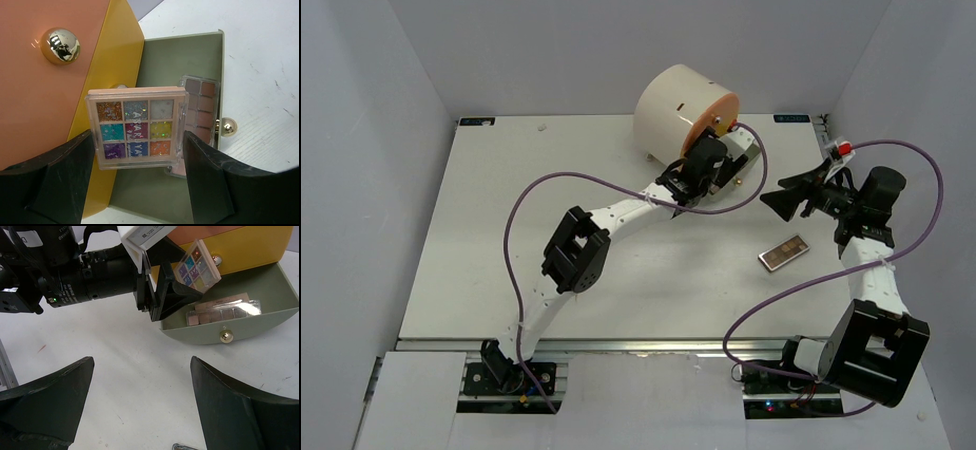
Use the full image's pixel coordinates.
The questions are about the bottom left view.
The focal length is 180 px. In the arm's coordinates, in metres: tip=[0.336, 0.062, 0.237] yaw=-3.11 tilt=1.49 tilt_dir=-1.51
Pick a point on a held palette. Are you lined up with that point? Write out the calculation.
Held palette: pixel (199, 265)
Spot straight below the gripper: (182, 417)
Error right in the image: about 0.066 m
Error up in the image: about 0.172 m
Image right, in the arm's axes = (cos(yaw), sin(yaw)) = (cos(-3.11), sin(-3.11)) = (-1.000, -0.032)
Image up, in the arm's axes = (-sin(yaw), cos(yaw)) = (0.032, -1.000)
Move = error right * image right + error up * image up = 0.066 * (-1.000, -0.032) + 0.172 * (0.032, -1.000) = (-0.060, -0.174) m
Goal = tip + move = (0.336, 0.062) + (-0.060, -0.174) = (0.276, -0.112) m
Length of the move = sqrt((-0.060)^2 + (-0.174)^2) = 0.184 m
Lined up (within 0.02 m)? 0.184 >= 0.02, so no
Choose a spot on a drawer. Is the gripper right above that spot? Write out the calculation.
Drawer: pixel (261, 326)
Spot straight below the gripper: (182, 417)
Error right in the image: about 0.154 m
Error up in the image: about 0.122 m
Image right, in the arm's axes = (cos(yaw), sin(yaw)) = (cos(-3.11), sin(-3.11)) = (-1.000, -0.032)
Image up, in the arm's axes = (-sin(yaw), cos(yaw)) = (0.032, -1.000)
Move = error right * image right + error up * image up = 0.154 * (-1.000, -0.032) + 0.122 * (0.032, -1.000) = (-0.150, -0.127) m
Goal = tip + move = (0.336, 0.062) + (-0.150, -0.127) = (0.186, -0.065) m
Length of the move = sqrt((-0.150)^2 + (-0.127)^2) = 0.197 m
Lined up (within 0.02 m)? 0.197 >= 0.02, so no
